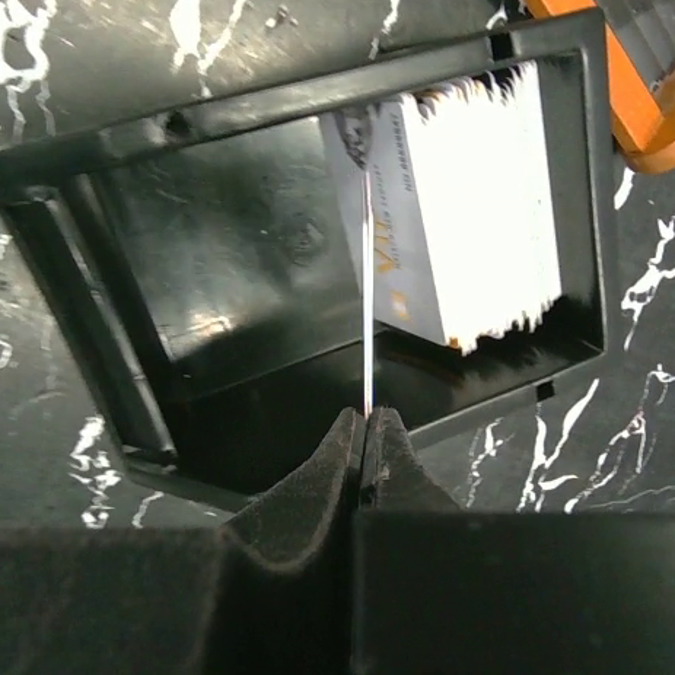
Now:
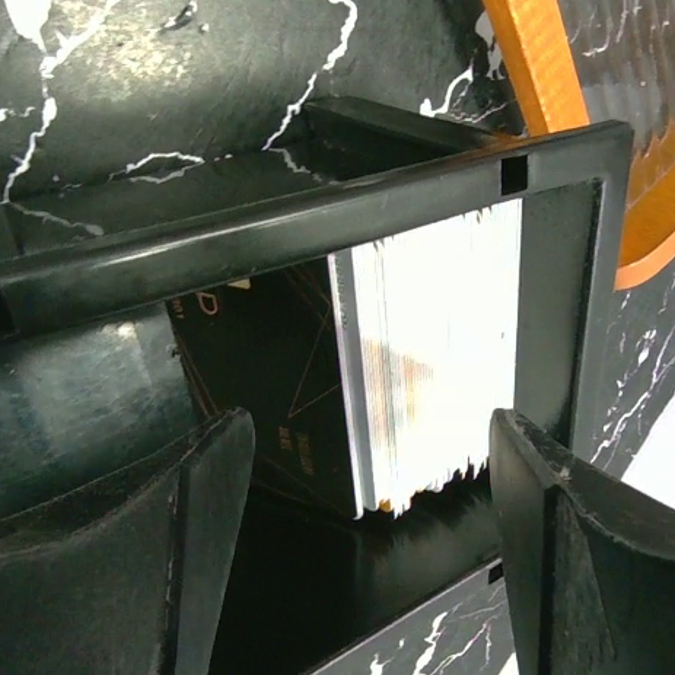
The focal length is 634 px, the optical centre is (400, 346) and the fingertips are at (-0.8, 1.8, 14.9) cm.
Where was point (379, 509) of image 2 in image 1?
[449, 345]
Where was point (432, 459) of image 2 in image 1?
[493, 308]
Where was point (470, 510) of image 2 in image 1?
[532, 360]
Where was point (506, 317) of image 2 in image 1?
[539, 183]
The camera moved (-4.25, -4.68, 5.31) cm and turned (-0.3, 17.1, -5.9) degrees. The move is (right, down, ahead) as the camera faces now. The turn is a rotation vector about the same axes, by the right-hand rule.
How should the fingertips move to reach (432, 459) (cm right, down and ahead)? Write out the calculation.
Same point in image 1: (493, 308)
Lens distortion: small
With the camera's turn undone = (493, 308) rotated by (0.3, -17.1, 5.9) degrees = (306, 305)
Parallax in y = 305 - 459 = -154 px
Pixels from centre = 305 - 346 = -41 px
Depth = (focal length * move down - pixels from centre * move ahead) / parallax = (634 * (-4.68) - (-41) * 5.31) / (-154) = (-2967.12 - (-217.71)) / (-154) = -2749.41 / (-154) = 17.9 cm
Right of the camera = (x - centre x) * depth / focal length = (432 - 400) * 17.9 / 634 = 0.9 cm
Down from the camera = (y - centre y) * depth / focal length = (459 - 346) * 17.9 / 634 = 3.2 cm
Offset = (right, down, depth) - fingertips = (0.9, 3.2, 17.9) - (-0.8, 1.8, 14.9) = (1.7, 1.4, 3.0) cm
Between the fingers? no
